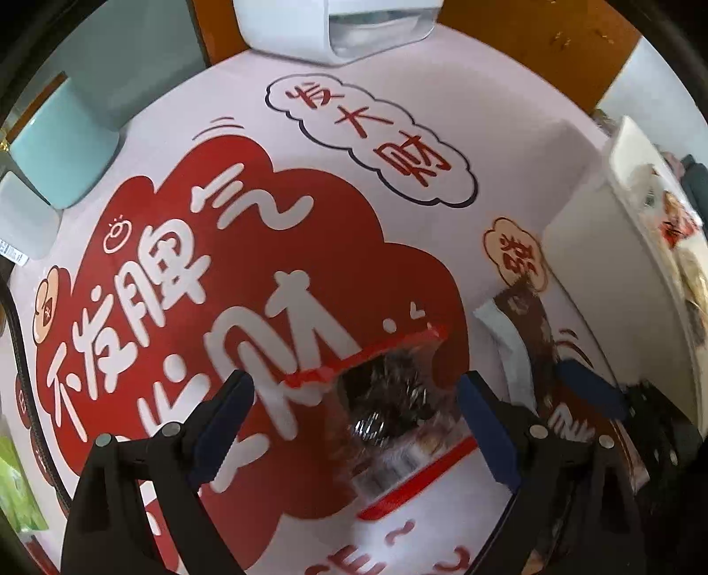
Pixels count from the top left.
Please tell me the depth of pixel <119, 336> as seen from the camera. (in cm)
13.1cm from the camera.
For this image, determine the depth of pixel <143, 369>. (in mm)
Approximately 127mm.
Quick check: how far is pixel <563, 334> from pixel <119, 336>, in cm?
approx 29.9cm
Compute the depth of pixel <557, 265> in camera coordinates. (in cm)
About 14.4cm from the camera.
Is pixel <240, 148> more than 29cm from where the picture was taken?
No.
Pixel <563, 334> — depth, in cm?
Maybe 14.4cm.
